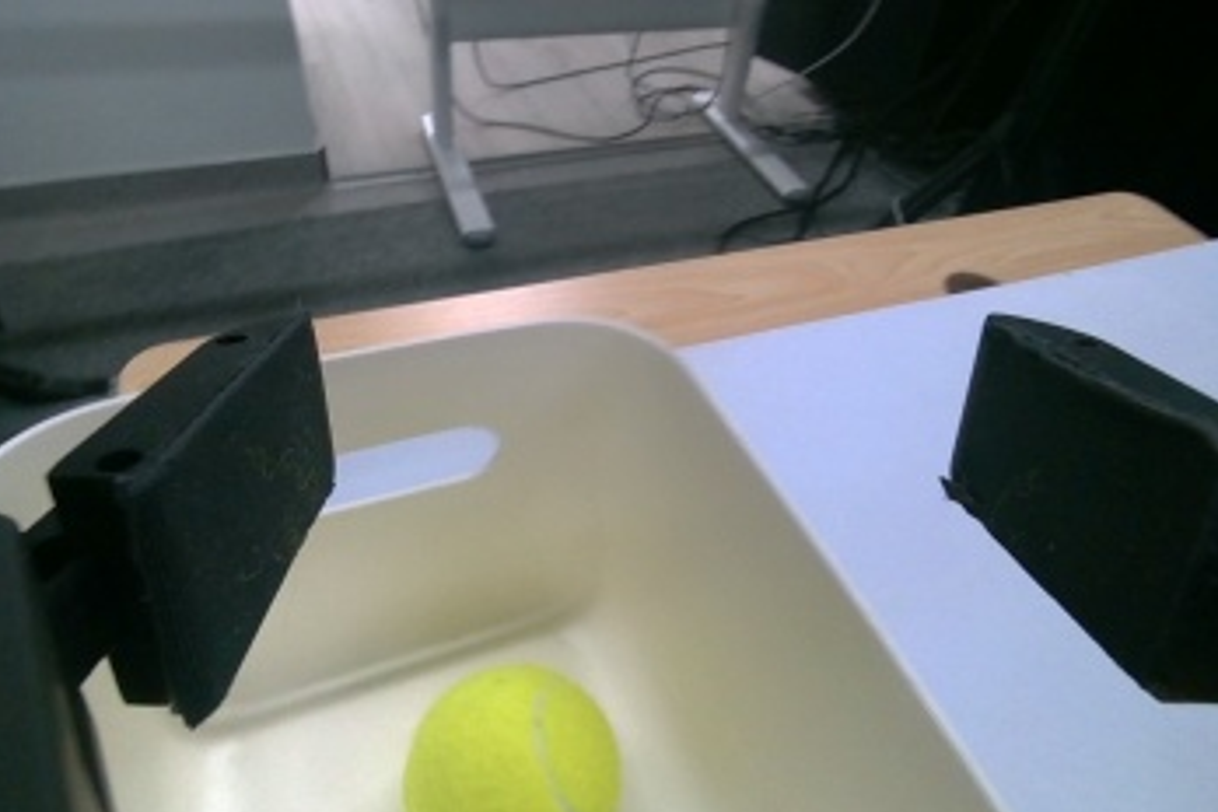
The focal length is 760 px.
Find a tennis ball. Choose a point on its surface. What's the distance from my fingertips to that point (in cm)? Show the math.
Where the fingertips would meet: pixel (628, 387), depth ≈ 10.8 cm
Tennis ball: pixel (516, 757), depth ≈ 25.2 cm
Forward = object depth - fingertip depth = 25.2 - 10.8 = 14.4 cm
Right of the fingertips ≈ -3.1 cm
Down from the fingertips ≈ 11.7 cm
Straight-line distance = √(forward² + right² + down²) = √(14.4² + (-3.1)² + 11.7²) = 18.8 cm
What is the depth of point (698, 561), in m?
0.23
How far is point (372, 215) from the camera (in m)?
1.62
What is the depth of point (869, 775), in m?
0.17
